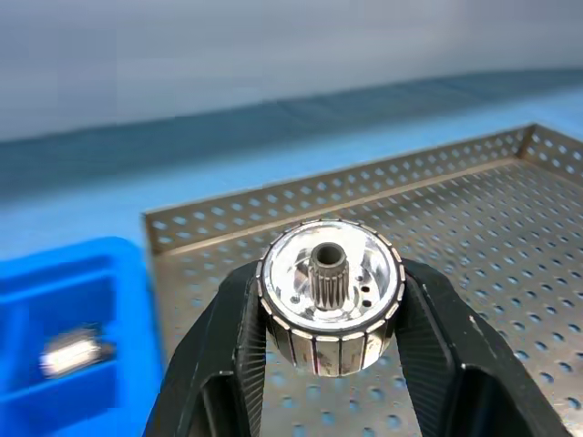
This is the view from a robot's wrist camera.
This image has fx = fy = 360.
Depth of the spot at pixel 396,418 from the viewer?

198 mm

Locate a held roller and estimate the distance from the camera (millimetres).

330,297, 80 mm

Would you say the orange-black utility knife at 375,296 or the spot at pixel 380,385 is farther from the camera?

no orange-black utility knife in this image

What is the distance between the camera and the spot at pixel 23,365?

187 mm

